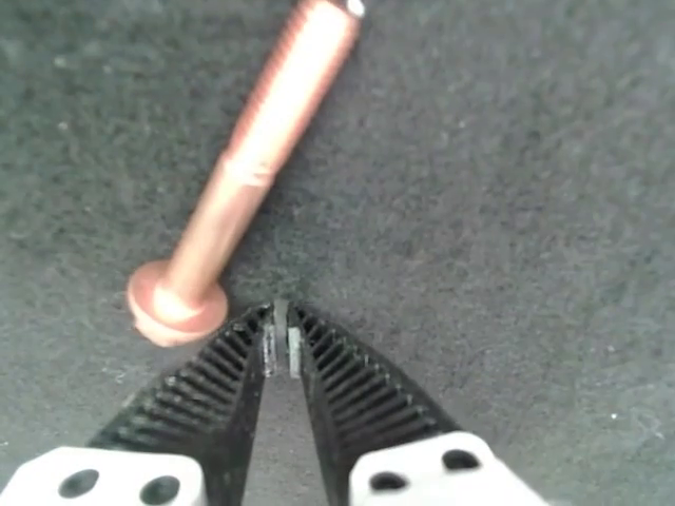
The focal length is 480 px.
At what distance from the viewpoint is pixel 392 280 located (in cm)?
13.0

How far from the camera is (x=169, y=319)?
120mm

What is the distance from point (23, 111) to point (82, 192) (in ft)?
0.068

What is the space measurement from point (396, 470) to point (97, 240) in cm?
9.1

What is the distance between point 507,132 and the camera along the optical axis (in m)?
0.102

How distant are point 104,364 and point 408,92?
12.3 cm

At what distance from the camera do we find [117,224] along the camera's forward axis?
0.388 feet

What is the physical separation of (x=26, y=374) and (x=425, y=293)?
13.2 centimetres

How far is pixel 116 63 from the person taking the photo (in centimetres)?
9.5

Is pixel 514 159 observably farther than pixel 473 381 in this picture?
No

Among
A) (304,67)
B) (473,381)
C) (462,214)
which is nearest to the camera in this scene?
(304,67)

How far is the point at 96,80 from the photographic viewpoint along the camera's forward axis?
9.7 cm

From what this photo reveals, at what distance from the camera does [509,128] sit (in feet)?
0.332

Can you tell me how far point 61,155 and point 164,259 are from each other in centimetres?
3.4

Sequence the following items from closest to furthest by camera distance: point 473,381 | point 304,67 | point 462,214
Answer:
1. point 304,67
2. point 462,214
3. point 473,381

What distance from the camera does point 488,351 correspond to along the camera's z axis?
0.144 metres

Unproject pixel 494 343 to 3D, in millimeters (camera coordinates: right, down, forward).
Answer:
(49, 28, 141)

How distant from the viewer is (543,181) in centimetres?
10.8

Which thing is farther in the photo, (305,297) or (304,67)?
(305,297)

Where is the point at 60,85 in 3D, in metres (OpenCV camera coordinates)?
(-0.054, -0.033, 0.098)

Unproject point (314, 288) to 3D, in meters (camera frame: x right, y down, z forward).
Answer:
(-0.003, 0.011, 0.135)

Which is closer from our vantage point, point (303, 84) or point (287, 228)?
point (303, 84)

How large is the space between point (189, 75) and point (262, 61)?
0.015 meters
